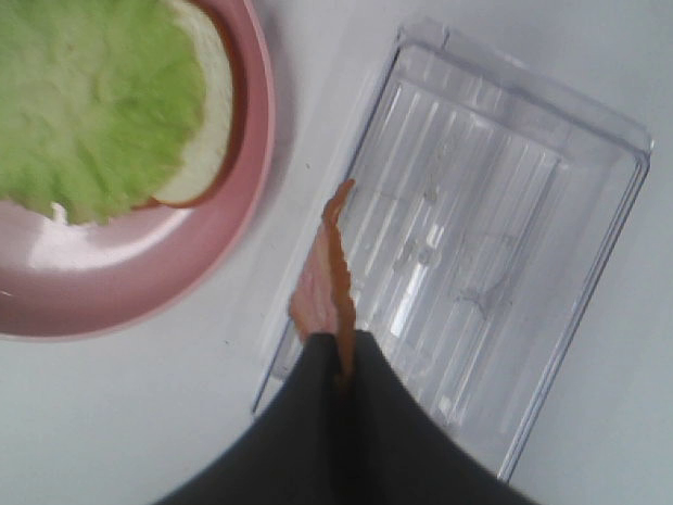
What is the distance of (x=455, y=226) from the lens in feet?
0.978

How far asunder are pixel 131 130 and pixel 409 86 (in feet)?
0.452

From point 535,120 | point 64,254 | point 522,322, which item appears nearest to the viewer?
point 64,254

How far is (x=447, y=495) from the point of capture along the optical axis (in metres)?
0.064

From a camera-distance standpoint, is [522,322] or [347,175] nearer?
[347,175]

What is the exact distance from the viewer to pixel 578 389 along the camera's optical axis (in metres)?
0.329

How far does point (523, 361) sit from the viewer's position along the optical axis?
0.320 m

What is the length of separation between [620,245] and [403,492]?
296mm

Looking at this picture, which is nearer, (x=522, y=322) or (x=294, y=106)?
(x=294, y=106)

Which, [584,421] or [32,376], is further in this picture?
[584,421]

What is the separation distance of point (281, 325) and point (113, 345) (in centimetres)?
8.6

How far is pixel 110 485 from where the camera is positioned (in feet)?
0.978

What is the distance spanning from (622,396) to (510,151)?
0.167m

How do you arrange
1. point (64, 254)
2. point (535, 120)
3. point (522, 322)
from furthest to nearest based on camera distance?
1. point (522, 322)
2. point (535, 120)
3. point (64, 254)

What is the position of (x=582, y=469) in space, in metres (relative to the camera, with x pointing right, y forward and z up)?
(0.150, 0.340, -0.132)

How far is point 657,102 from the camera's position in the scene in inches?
11.79

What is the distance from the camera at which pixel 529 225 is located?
0.998 feet

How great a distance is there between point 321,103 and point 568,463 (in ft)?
0.852

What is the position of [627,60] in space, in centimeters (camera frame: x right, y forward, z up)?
(15.7, 29.2, 10.4)

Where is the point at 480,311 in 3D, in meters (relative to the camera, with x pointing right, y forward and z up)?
(0.082, 0.310, -0.033)

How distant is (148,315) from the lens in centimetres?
25.4

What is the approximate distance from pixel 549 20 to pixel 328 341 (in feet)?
0.810

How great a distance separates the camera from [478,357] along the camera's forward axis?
1.034ft
